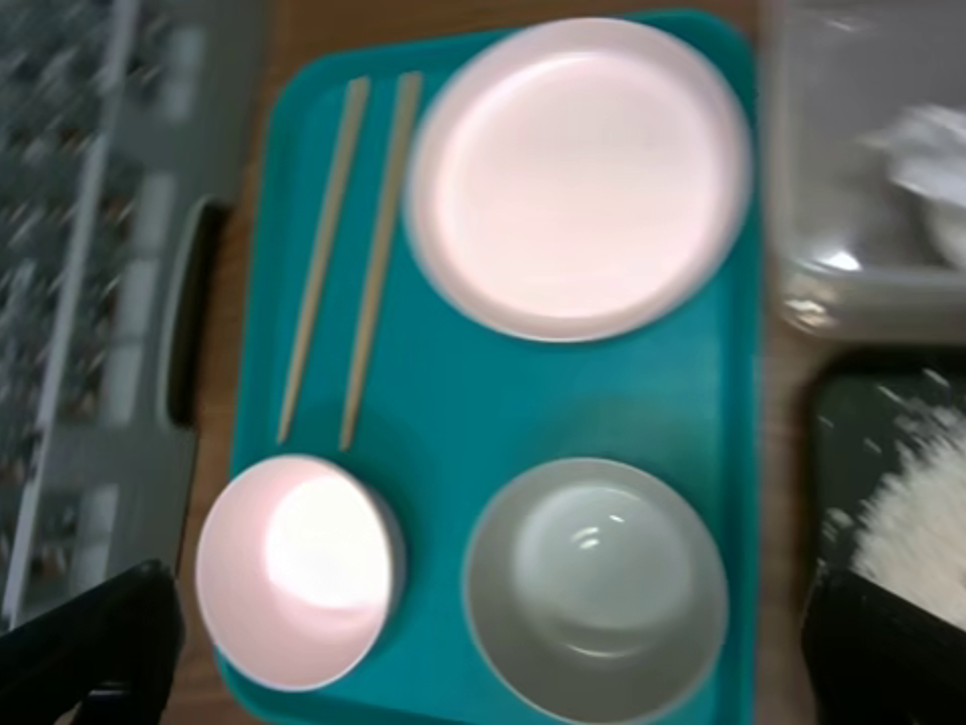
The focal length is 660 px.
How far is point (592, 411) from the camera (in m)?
0.35
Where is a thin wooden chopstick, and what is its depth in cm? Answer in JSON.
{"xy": [359, 89], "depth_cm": 42.6}
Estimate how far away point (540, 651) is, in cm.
33.2
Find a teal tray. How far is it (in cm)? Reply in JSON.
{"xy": [488, 403], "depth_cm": 37.3}
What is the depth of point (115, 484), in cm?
37.8
